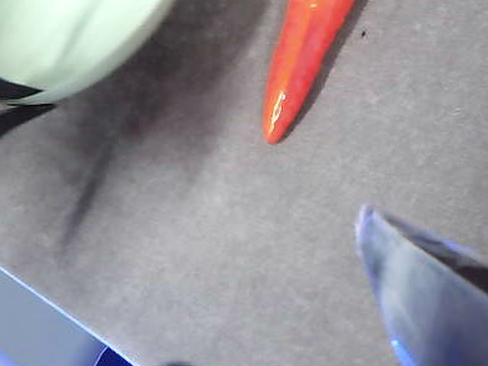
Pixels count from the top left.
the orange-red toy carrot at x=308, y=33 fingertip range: 25.7 cm.
